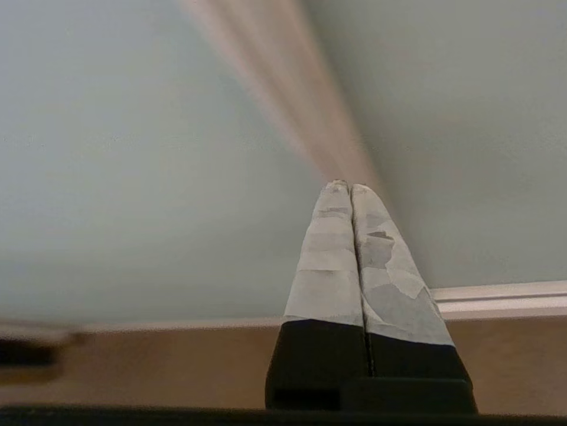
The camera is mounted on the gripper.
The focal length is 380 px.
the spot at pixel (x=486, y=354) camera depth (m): 0.69
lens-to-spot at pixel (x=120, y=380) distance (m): 0.94
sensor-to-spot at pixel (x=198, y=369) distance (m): 0.88
